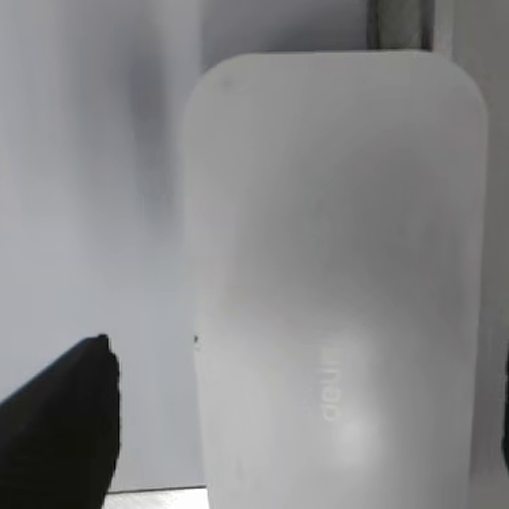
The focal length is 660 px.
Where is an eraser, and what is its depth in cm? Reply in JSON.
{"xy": [335, 306], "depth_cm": 14.3}
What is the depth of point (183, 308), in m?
0.182
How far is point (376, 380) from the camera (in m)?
0.147
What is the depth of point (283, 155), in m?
0.136
